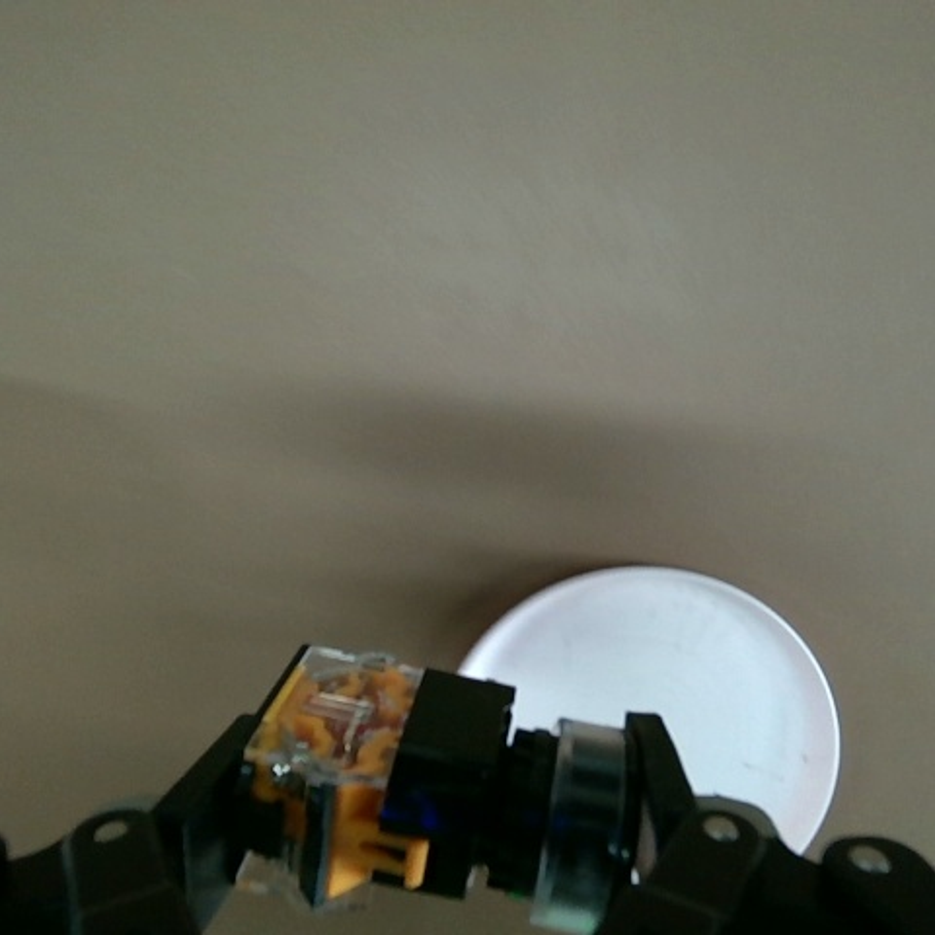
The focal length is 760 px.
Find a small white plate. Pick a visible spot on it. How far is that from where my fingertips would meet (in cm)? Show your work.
Where the fingertips would meet: pixel (453, 745), depth ≈ 16.4 cm
Small white plate: pixel (674, 643), depth ≈ 35.0 cm
Ahead = object depth - fingertip depth = 35.0 - 16.4 = 18.6 cm
Right of the fingertips ≈ 9.1 cm
Down from the fingertips ≈ 2.0 cm
Total distance = √(ahead² + right² + down²) = √(18.6² + 9.1² + 2.0²) = 20.8 cm
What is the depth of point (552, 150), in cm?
31.8
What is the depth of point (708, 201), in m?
0.320
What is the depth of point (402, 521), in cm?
34.8
